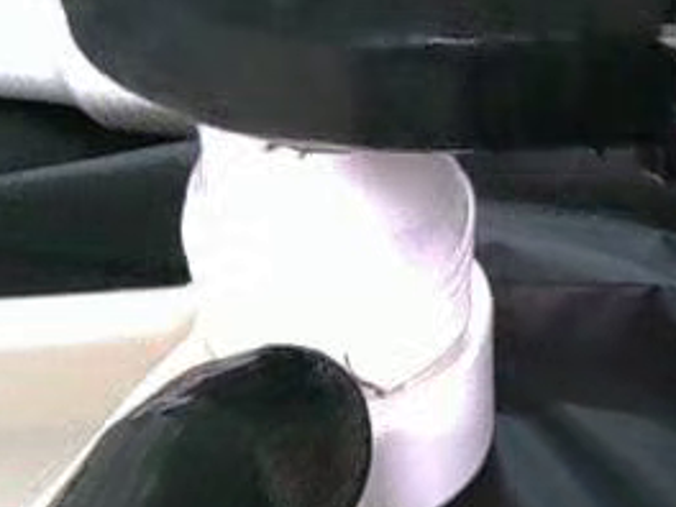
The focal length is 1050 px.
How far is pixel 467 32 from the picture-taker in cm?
11.4

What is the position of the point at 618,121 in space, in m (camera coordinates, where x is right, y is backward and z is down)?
(0.032, -0.117, -0.015)

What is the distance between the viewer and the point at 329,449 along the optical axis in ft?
0.31

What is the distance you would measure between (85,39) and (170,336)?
11.9cm

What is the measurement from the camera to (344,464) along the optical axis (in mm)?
97

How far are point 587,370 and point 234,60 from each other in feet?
0.56

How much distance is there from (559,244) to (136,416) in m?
0.23

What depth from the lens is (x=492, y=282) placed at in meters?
0.28

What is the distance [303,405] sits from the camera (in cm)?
9.1

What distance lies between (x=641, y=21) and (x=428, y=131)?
0.092 feet

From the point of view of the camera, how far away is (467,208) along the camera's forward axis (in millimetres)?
196

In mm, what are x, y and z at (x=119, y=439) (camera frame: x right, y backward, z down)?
(-16, -79, 14)

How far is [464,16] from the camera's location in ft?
0.37

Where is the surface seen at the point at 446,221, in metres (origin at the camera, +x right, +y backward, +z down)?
(0.020, -0.188, -0.006)

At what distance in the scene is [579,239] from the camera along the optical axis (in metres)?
0.30

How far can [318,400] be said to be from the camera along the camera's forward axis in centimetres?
9.4

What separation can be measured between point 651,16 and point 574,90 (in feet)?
0.04
